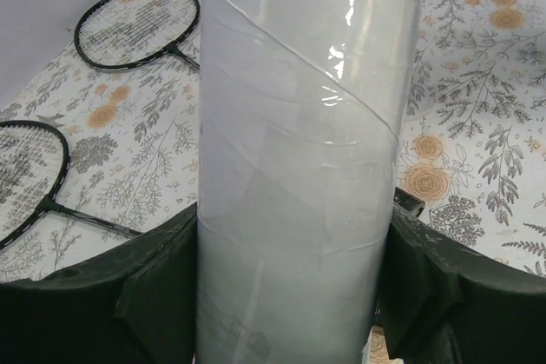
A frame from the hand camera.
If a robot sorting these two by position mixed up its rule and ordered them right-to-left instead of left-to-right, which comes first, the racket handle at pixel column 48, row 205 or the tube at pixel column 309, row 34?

the tube

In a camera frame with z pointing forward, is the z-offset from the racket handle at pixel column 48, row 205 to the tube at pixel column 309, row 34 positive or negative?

negative

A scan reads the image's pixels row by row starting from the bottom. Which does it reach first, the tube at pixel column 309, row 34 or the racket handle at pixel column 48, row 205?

the racket handle

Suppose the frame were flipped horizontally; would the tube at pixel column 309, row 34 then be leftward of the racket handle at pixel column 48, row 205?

yes

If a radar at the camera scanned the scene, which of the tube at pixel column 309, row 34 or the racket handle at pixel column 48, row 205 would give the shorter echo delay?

the tube

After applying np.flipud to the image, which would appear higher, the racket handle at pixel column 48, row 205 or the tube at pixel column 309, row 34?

the racket handle

